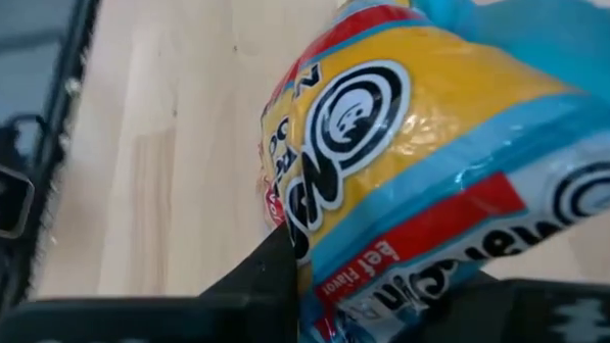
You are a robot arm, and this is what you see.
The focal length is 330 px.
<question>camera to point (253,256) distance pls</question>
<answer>Approximately 0.073 m.</answer>
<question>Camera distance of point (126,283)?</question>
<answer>Approximately 0.202 m.</answer>
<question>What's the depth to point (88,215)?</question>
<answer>Point (88,215) sits about 0.227 m away.</answer>
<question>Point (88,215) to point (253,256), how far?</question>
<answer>Close to 0.208 m.</answer>
